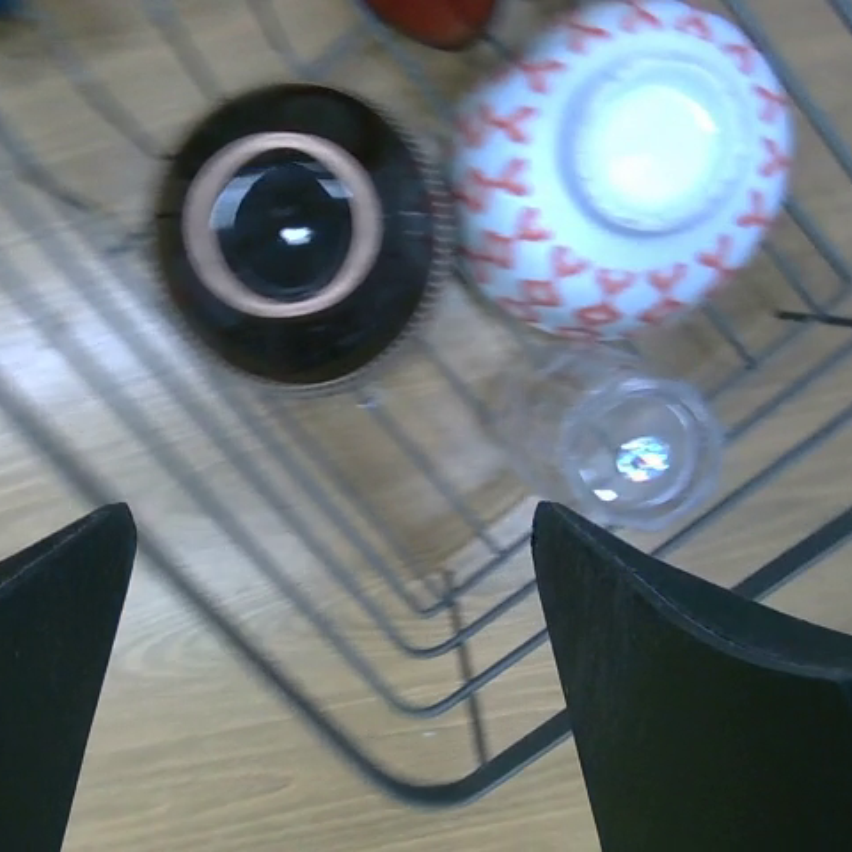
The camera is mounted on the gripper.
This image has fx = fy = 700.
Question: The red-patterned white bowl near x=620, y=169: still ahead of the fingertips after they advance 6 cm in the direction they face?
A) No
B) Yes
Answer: B)

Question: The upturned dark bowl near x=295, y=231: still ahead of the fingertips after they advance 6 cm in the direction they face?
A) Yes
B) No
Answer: A)

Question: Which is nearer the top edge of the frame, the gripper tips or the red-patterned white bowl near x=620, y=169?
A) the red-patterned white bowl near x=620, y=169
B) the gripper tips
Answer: A)

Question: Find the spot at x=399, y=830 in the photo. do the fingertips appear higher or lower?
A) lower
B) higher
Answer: B)

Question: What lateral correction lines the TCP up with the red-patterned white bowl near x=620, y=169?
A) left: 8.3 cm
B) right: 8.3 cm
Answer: B)

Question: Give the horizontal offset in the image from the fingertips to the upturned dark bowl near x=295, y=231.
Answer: Left: 1.2 cm

